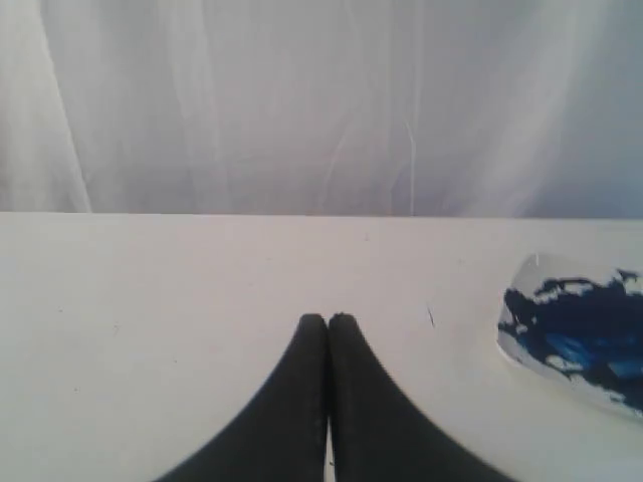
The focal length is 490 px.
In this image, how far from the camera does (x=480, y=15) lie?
0.62 meters

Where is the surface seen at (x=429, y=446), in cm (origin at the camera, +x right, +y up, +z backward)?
(1.5, -3.1, -6.7)

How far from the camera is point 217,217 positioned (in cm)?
71.9

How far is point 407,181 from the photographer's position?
2.401 ft

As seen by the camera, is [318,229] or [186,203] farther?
[186,203]

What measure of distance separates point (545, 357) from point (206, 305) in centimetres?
32.8

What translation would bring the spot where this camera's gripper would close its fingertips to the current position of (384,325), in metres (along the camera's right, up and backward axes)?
(0.062, -0.073, -0.366)

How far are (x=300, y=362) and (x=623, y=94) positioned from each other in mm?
693

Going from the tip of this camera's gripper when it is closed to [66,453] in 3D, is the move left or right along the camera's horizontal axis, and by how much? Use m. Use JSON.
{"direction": "left", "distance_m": 0.184}

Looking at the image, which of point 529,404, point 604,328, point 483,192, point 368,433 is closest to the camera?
point 368,433

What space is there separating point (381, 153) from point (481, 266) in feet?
0.74

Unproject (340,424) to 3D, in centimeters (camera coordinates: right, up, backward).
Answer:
(0.3, -3.2, -7.7)

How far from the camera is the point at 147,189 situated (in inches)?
31.44

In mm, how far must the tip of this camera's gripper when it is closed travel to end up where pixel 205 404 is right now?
320

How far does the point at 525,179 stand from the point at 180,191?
1.712 feet

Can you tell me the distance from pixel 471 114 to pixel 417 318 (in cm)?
31.9

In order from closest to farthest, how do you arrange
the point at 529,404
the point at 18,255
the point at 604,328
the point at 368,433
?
the point at 368,433
the point at 529,404
the point at 604,328
the point at 18,255

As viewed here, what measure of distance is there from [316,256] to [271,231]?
94 millimetres

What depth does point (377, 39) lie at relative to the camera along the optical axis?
644 mm

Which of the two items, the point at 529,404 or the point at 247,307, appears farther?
the point at 247,307

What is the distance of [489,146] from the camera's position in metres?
0.69

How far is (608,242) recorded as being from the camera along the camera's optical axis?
62.7 cm

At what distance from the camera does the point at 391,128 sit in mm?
697

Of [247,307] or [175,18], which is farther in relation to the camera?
[175,18]

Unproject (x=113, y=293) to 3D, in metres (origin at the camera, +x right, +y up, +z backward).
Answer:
(-0.228, -0.083, -0.549)

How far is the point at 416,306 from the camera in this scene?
1.676 ft

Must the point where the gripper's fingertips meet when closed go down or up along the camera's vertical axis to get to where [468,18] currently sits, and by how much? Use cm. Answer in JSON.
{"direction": "up", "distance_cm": 28.0}
